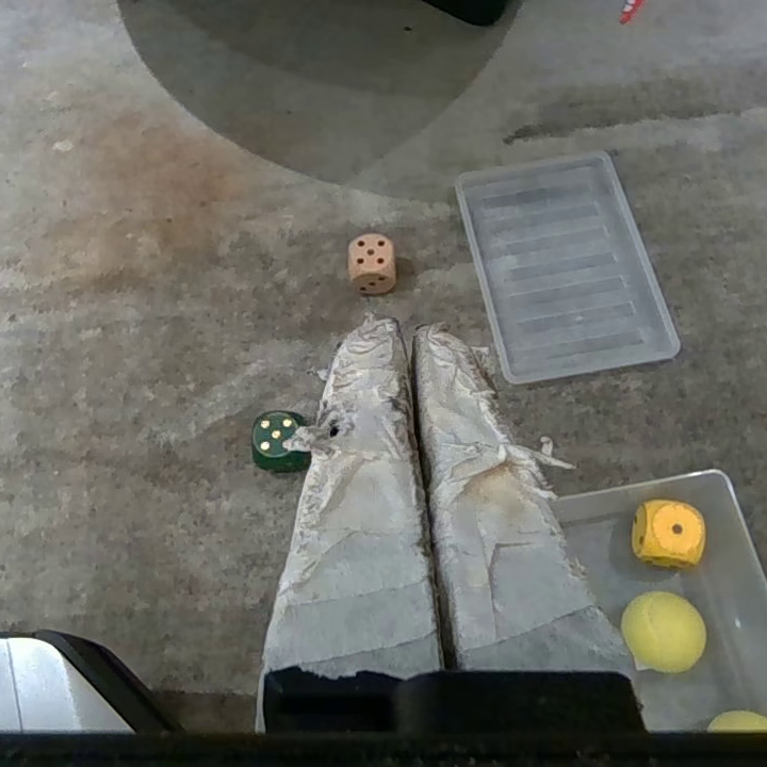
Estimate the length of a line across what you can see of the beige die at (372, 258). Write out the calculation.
Real size ≈ 6.7 cm
Opposite edges: (372, 233), (372, 295)
Size in pixels = 295 − 233 = 62 px
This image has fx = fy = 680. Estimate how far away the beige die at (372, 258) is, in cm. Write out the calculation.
Distance = focal length × real size ÷ size in pixels = 680 × 6.7 ÷ 62 = 73.5 cm
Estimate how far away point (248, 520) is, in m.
0.690
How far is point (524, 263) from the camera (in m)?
0.770
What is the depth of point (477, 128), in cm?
85.4
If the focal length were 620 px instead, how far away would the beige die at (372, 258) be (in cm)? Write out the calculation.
Distance = focal length × real size ÷ size in pixels = 620 × 6.7 ÷ 62 = 67.0 cm
